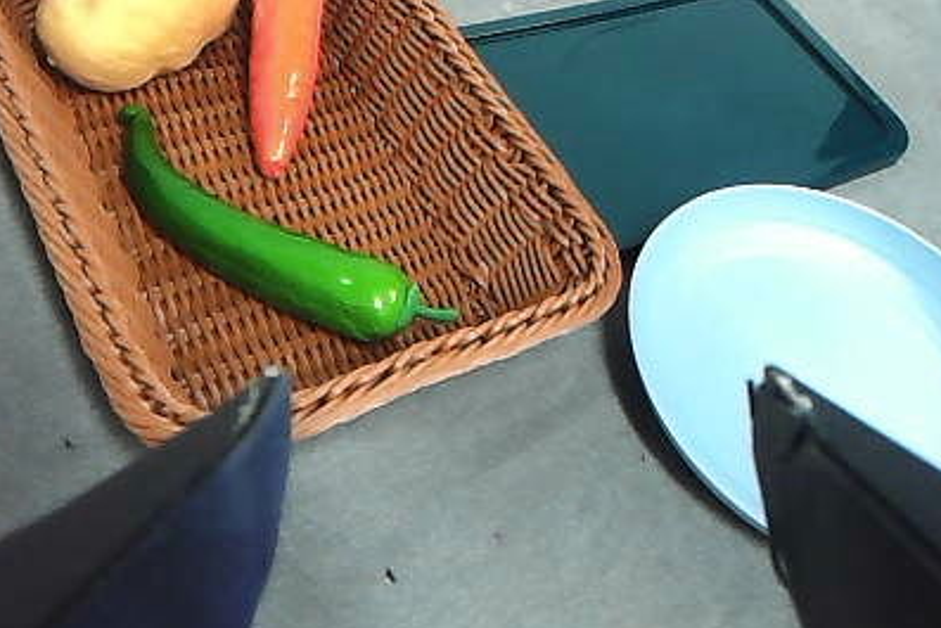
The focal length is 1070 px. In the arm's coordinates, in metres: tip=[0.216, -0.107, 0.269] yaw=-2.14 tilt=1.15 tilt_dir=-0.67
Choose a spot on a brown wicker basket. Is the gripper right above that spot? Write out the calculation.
Brown wicker basket: at (487, 126)
Where the gripper would land: below the image
Error right in the image ≈ 0.028 m
Error up in the image ≈ 0.266 m
Image right, in the arm's axes = (cos(yaw), sin(yaw)) = (cos(-2.14), sin(-2.14)) = (-0.539, -0.842)
Image up, in the arm's axes = (-sin(yaw), cos(yaw)) = (0.842, -0.539)
Move = error right × image right + error up × image up = 0.028 × (-0.539, -0.842) + 0.266 × (0.842, -0.539) = (0.209, -0.167) m
New position = tip + move = (0.216, -0.107) + (0.209, -0.167) = (0.425, -0.274) m
Distance to move = √(0.209² + (-0.167)²) = 0.268 m
Lined up (within 0.02 m)? 0.268 ≥ 0.02, so no
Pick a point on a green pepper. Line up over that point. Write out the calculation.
Green pepper: at (254, 250)
Where the gripper would land: below the image
Error right in the image ≈ -0.056 m
Error up in the image ≈ 0.198 m
Image right, in the arm's axes = (cos(yaw), sin(yaw)) = (cos(-2.14), sin(-2.14)) = (-0.539, -0.842)
Image up, in the arm's axes = (-sin(yaw), cos(yaw)) = (0.842, -0.539)
Move = error right × image right + error up × image up = -0.056 × (-0.539, -0.842) + 0.198 × (0.842, -0.539) = (0.197, -0.060) m
New position = tip + move = (0.216, -0.107) + (0.197, -0.060) = (0.413, -0.167) m
Distance to move = √(0.197² + (-0.060)²) = 0.206 m
Lined up before the move (within 0.02 m)? 0.206 ≥ 0.02, so no
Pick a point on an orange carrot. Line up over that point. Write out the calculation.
Orange carrot: at (283, 24)
Where the gripper would land: below the image
Error right in the image ≈ -0.065 m
Error up in the image ≈ 0.311 m
Image right, in the arm's axes = (cos(yaw), sin(yaw)) = (cos(-2.14), sin(-2.14)) = (-0.539, -0.842)
Image up, in the arm's axes = (-sin(yaw), cos(yaw)) = (0.842, -0.539)
Move = error right × image right + error up × image up = -0.065 × (-0.539, -0.842) + 0.311 × (0.842, -0.539) = (0.297, -0.113) m
New position = tip + move = (0.216, -0.107) + (0.297, -0.113) = (0.513, -0.220) m
Distance to move = √(0.297² + (-0.113)²) = 0.318 m
Lined up before the move (within 0.02 m)? 0.318 ≥ 0.02, so no
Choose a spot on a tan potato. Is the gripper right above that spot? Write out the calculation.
Tan potato: at (136, 1)
Where the gripper would land: below the image
Error right in the image ≈ -0.123 m
Error up in the image ≈ 0.296 m
Image right, in the arm's axes = (cos(yaw), sin(yaw)) = (cos(-2.14), sin(-2.14)) = (-0.539, -0.842)
Image up, in the arm's axes = (-sin(yaw), cos(yaw)) = (0.842, -0.539)
Move = error right × image right + error up × image up = -0.123 × (-0.539, -0.842) + 0.296 × (0.842, -0.539) = (0.316, -0.056) m
New position = tip + move = (0.216, -0.107) + (0.316, -0.056) = (0.532, -0.163) m
Distance to move = √(0.316² + (-0.056)²) = 0.321 m
Lined up (within 0.02 m)? 0.321 ≥ 0.02, so no
